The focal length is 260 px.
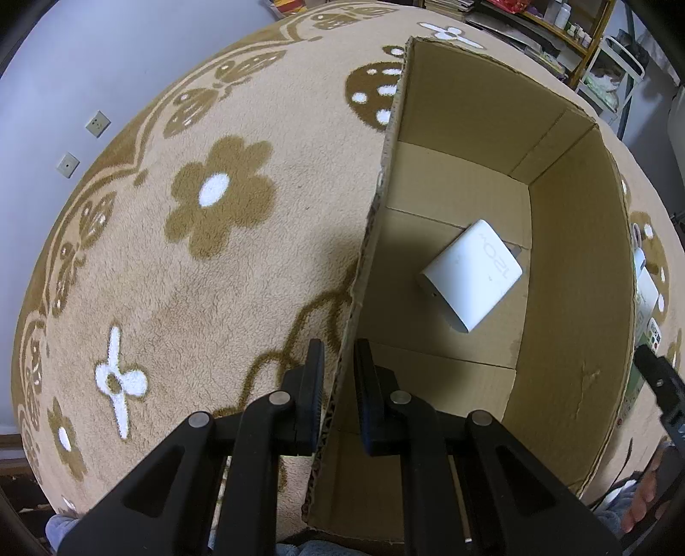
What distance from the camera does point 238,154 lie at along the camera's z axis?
8.42 inches

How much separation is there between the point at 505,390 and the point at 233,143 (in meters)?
0.323

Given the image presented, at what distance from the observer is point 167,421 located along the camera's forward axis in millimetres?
169

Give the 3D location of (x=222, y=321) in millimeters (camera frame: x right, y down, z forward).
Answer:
(-88, 32, 185)

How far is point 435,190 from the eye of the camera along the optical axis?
0.630 ft

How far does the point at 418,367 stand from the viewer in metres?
0.171

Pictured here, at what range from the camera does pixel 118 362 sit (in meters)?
0.179

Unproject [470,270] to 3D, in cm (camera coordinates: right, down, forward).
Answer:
(8.4, -0.6, 15.5)

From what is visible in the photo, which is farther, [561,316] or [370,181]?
[370,181]

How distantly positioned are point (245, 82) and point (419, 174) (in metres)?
0.244

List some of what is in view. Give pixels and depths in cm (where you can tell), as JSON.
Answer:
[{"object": "cardboard box", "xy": [574, 299]}, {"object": "white charger", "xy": [471, 278], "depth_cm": 15.4}]

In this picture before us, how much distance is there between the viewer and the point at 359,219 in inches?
7.61

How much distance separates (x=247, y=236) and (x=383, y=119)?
0.160 meters

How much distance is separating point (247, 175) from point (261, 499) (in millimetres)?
225

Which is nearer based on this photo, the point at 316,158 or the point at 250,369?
the point at 250,369

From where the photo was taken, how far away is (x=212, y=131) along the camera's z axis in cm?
22.6

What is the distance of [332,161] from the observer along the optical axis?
0.204 m
